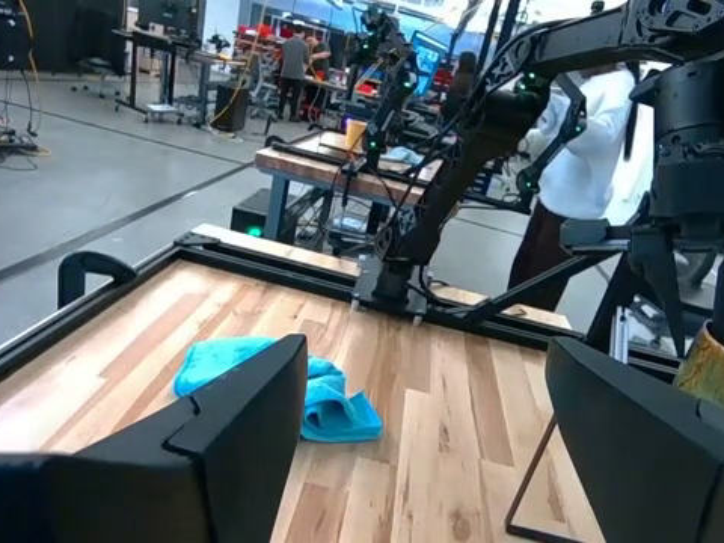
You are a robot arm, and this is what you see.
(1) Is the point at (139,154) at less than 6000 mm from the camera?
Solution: Yep.
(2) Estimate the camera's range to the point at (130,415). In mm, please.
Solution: 501 mm.
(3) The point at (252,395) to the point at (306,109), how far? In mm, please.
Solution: 5595 mm.
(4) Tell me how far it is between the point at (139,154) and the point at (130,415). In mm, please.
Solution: 4552 mm.
